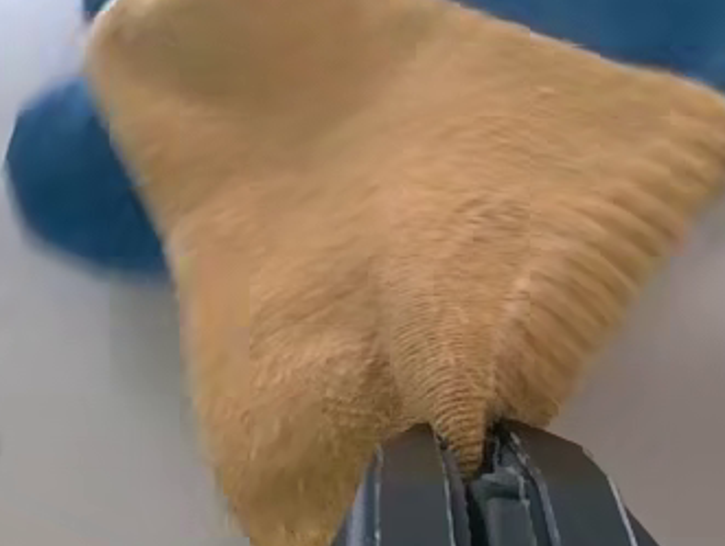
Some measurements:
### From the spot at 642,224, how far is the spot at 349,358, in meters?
0.040 meters

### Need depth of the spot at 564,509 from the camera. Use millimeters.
70 millimeters

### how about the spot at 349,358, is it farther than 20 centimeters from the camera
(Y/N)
N

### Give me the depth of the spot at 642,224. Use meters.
0.108 meters

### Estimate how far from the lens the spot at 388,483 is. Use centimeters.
7.4 centimeters

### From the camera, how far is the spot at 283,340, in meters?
0.117 meters

